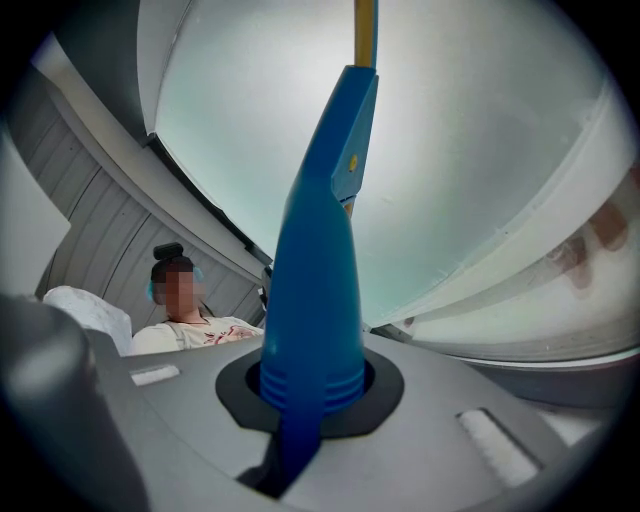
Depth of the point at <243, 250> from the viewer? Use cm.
204.5

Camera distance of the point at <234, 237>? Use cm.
184.6

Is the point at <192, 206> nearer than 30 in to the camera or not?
No.

